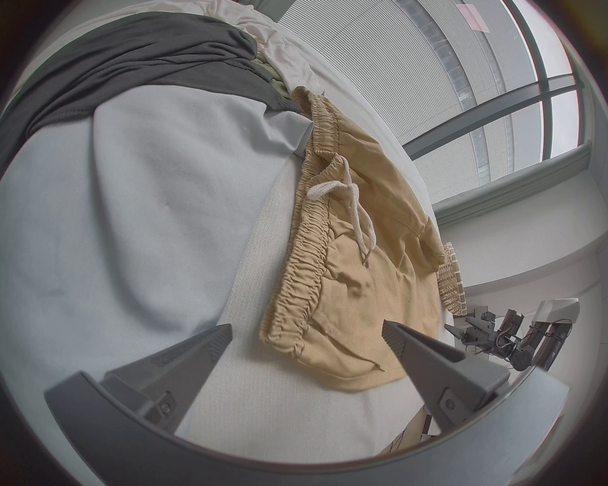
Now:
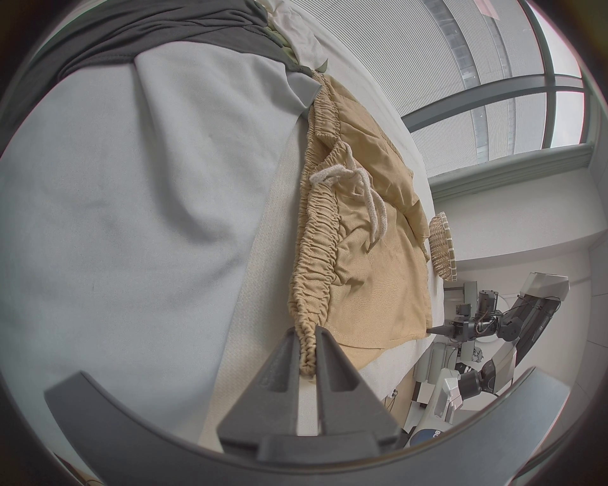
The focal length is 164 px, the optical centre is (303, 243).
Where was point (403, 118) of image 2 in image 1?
[404, 146]
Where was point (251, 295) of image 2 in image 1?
[219, 377]
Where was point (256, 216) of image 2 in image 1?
[223, 295]
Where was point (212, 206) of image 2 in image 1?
[167, 292]
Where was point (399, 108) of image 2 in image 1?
[399, 136]
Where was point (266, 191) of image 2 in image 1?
[236, 262]
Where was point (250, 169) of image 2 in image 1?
[216, 239]
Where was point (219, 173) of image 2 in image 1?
[175, 252]
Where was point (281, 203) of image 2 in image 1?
[256, 272]
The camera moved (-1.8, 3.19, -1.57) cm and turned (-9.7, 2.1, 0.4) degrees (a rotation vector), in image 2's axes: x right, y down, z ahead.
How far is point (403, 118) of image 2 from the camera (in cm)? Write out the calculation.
Same point in image 1: (404, 146)
Lens distortion: too large to triangulate
Depth ≈ 103.1 cm
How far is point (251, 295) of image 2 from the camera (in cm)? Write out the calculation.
Same point in image 1: (219, 377)
Lens distortion: too large to triangulate
Depth ≈ 9.7 cm
